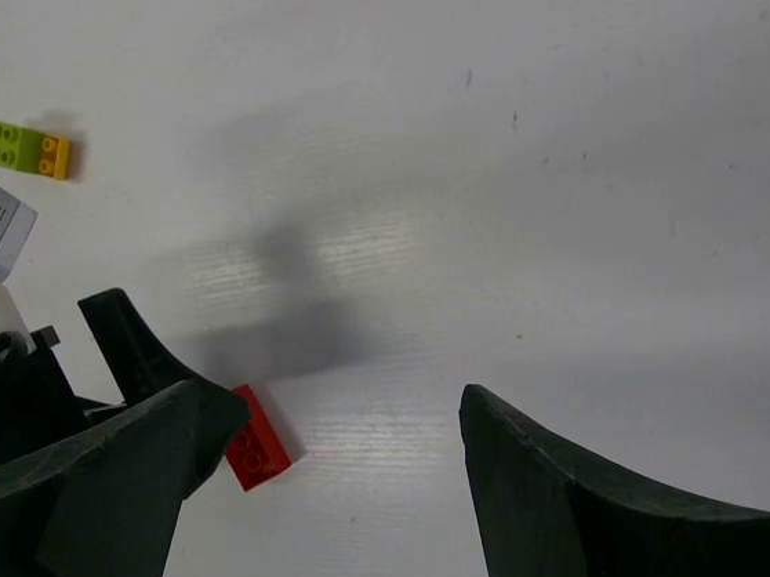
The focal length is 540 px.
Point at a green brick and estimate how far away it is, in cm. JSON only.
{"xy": [13, 145], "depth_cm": 38.6}
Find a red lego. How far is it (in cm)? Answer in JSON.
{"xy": [258, 458], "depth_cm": 35.8}
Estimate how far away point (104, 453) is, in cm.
9.5
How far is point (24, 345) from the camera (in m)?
0.225
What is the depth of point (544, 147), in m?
0.300
